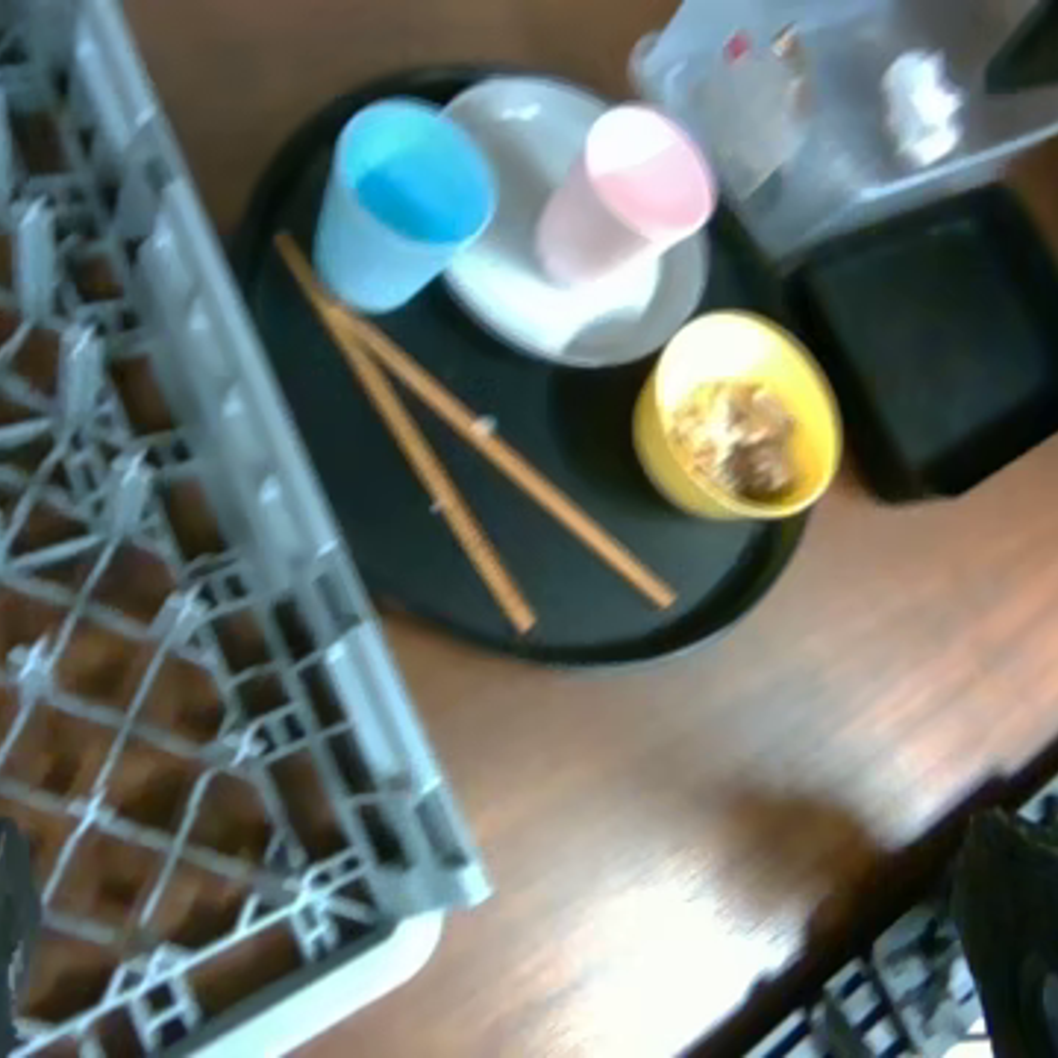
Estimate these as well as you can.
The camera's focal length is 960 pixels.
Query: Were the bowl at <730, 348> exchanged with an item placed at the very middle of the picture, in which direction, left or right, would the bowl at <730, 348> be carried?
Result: left
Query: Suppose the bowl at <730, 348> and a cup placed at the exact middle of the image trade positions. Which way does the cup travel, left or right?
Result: right
